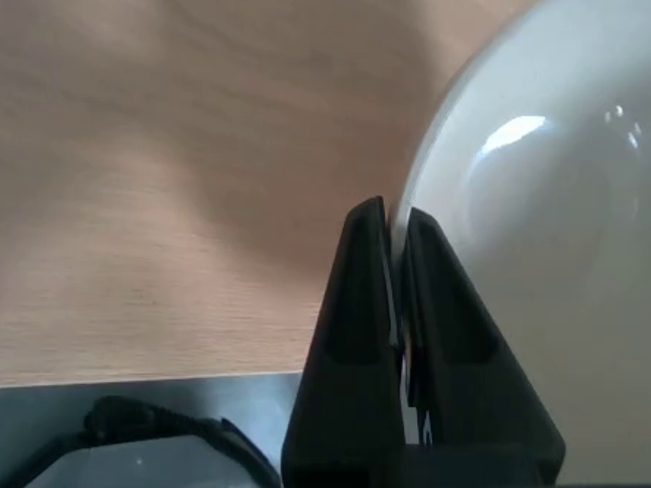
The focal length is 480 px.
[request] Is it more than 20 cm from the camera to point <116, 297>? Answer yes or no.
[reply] No
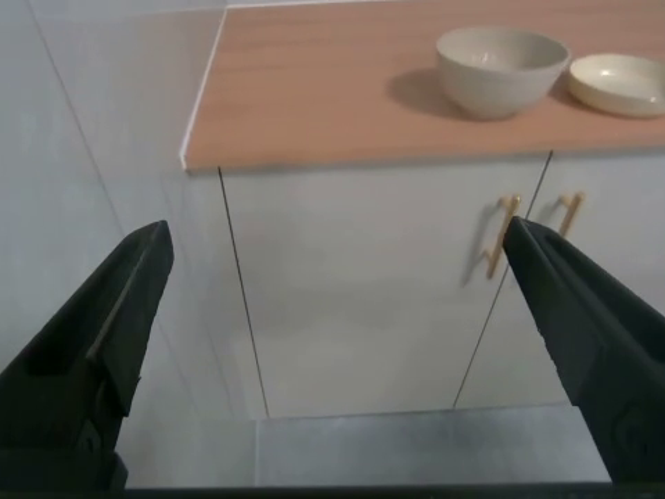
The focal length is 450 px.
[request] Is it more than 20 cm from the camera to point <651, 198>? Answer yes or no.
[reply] Yes
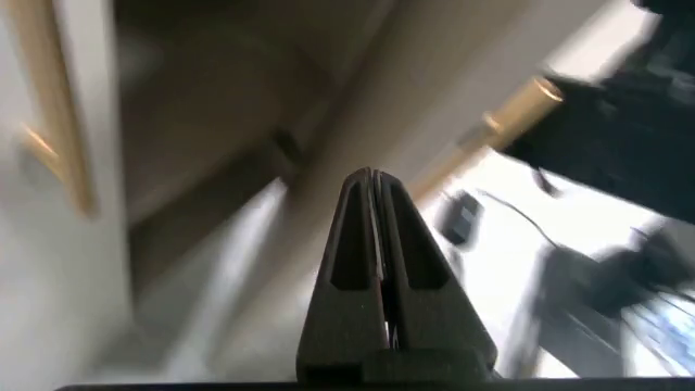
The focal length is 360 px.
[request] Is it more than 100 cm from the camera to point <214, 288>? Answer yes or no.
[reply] No
